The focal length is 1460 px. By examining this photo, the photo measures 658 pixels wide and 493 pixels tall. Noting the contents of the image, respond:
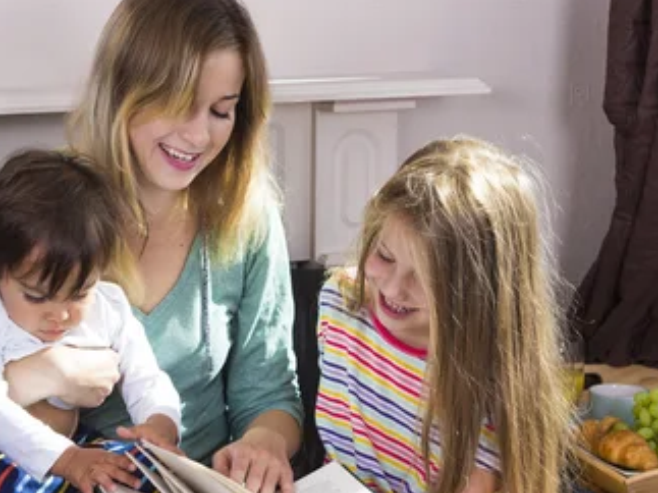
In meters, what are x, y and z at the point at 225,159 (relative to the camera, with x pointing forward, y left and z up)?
(1.89, 0.13, 0.11)

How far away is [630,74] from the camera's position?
2.40 metres

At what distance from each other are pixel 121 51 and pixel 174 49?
0.07 metres

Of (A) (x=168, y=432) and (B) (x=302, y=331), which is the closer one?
(A) (x=168, y=432)

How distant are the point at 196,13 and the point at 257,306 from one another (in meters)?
0.40

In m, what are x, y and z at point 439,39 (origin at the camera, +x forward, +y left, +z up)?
(2.47, -0.18, 0.35)

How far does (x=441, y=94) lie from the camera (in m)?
2.36

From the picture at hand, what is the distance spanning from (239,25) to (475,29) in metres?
0.80

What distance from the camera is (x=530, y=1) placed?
2.53 meters

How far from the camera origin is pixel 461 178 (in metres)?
1.68

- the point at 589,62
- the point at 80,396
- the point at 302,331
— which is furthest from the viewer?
the point at 589,62

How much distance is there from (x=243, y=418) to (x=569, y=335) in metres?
0.81

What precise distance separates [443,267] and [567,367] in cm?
69

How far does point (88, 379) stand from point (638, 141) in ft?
3.68

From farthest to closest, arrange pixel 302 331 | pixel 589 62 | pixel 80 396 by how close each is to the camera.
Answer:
pixel 589 62 → pixel 302 331 → pixel 80 396

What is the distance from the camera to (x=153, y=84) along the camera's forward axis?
173cm

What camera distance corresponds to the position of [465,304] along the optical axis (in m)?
1.66

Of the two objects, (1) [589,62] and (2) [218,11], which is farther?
(1) [589,62]

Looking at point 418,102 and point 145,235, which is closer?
point 145,235

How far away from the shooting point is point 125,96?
1.74 metres

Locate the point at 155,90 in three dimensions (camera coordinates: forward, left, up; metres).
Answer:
(1.73, 0.21, 0.19)

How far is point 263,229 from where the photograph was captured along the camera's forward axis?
1.92 m

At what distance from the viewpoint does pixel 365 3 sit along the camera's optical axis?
7.87ft
